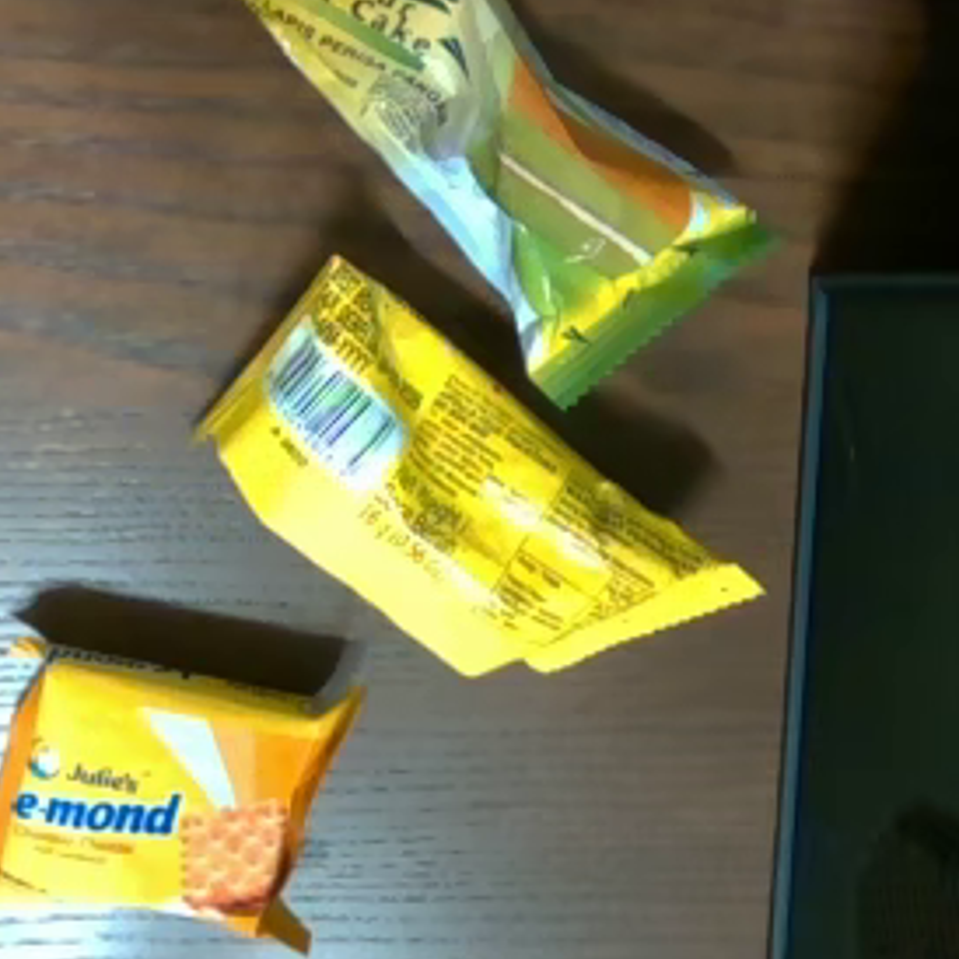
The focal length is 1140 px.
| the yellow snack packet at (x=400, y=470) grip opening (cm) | 4.9 |
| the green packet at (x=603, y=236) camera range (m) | 0.213 |
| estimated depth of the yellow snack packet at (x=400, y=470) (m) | 0.219 |
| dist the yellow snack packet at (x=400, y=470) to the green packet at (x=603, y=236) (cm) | 5.8 |
